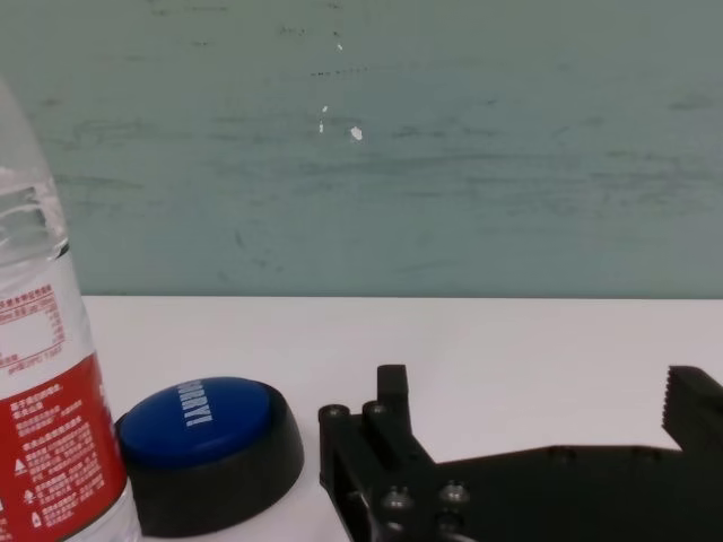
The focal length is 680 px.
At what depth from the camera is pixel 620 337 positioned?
1.357 ft

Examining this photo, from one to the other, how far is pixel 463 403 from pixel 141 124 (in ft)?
1.092

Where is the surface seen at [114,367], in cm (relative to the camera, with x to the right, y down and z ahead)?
(-16.6, 5.6, 44.4)

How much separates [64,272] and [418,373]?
8.73 inches

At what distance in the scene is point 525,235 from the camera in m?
0.475

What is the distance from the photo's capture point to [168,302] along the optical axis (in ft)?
1.814

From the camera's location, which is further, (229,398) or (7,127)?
(229,398)

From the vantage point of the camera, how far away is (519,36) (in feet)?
1.413

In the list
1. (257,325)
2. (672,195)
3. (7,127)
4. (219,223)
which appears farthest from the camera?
(219,223)

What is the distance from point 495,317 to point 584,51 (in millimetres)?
176

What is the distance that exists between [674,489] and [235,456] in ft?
0.642

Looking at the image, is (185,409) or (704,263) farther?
(704,263)

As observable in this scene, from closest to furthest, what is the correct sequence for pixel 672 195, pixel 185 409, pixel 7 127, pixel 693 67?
pixel 7 127 → pixel 185 409 → pixel 693 67 → pixel 672 195

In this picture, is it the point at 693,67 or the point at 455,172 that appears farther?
the point at 455,172

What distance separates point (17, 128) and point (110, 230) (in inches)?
14.73

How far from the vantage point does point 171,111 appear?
51.3 centimetres

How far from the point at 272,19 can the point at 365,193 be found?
133mm

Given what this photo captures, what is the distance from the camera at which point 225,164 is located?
51.6cm

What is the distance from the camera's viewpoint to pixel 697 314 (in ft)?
1.428

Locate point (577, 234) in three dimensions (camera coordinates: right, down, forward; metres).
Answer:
(0.140, -0.031, 0.466)

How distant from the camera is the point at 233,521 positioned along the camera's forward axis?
277mm

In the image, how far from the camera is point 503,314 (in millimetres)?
462

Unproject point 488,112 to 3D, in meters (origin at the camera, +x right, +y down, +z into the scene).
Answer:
(0.077, -0.111, 0.452)
